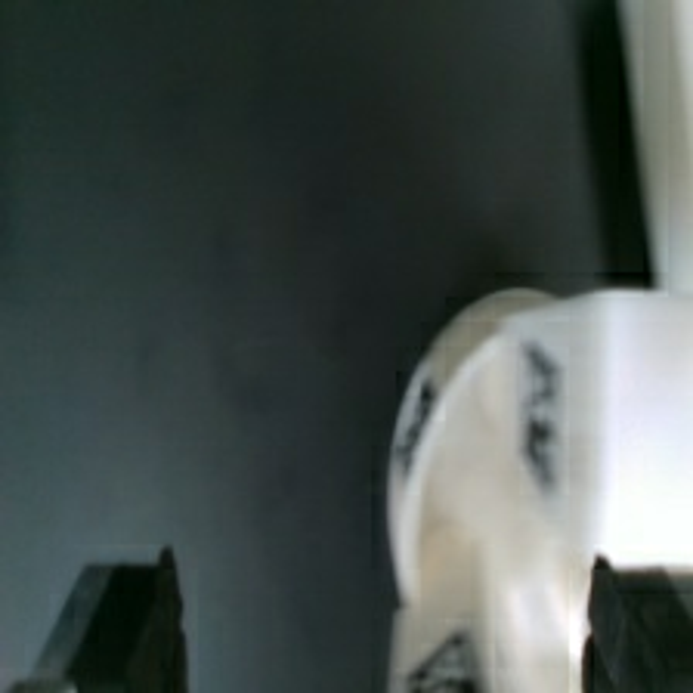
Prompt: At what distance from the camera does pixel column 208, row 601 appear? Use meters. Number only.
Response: 0.204

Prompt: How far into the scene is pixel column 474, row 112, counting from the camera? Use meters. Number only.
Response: 0.183

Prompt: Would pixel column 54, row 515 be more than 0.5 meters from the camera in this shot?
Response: no

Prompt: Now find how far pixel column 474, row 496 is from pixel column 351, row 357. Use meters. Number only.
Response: 0.057

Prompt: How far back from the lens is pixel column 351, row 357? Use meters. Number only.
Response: 0.193

